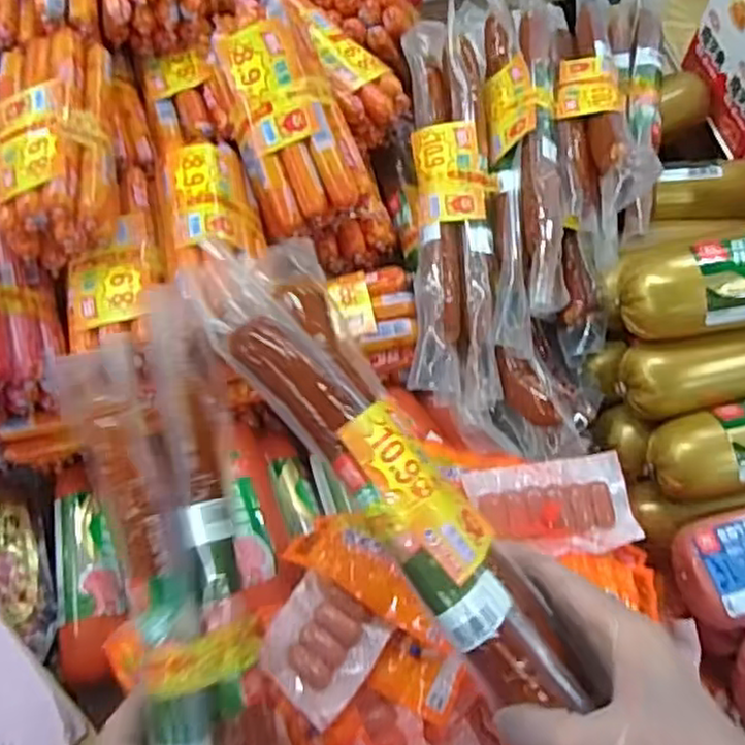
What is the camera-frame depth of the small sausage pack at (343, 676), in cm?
44.8
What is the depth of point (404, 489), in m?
0.33
